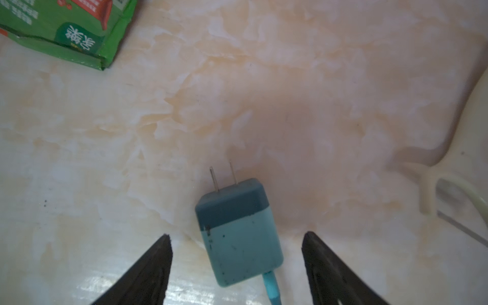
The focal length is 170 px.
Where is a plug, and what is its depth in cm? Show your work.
Pixel: (237, 232)
Edge pixels: (205, 246), (276, 228)
Apparent span = √((276 - 205)² + (246 - 228)²) = 73 px
True span ≈ 4.0 cm
Depth = focal length · true span / apparent span = 170 · 4.0 / 73 = 9.3 cm
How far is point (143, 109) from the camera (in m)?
0.121
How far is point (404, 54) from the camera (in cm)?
12.7
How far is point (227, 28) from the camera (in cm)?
12.5
